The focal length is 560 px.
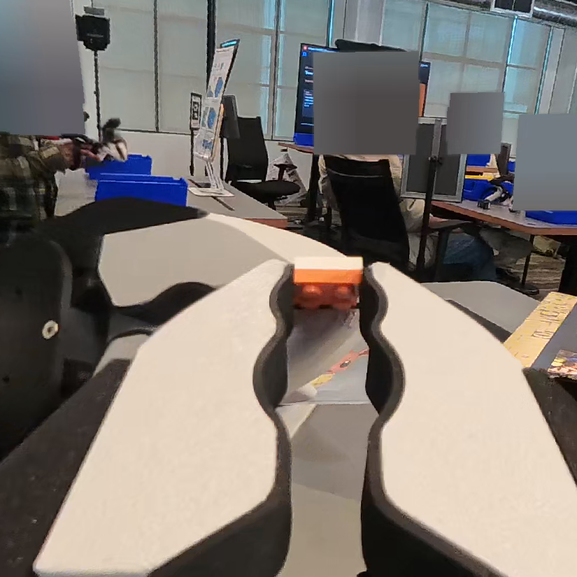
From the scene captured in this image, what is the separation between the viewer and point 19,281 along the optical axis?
0.659 ft

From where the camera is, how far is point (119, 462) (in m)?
0.077

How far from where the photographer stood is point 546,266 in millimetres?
4446

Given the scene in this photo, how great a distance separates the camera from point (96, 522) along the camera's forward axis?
6.9 centimetres

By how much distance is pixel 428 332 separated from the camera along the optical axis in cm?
10.1

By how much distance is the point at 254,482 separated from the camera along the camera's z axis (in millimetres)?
74

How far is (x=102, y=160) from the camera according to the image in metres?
2.435
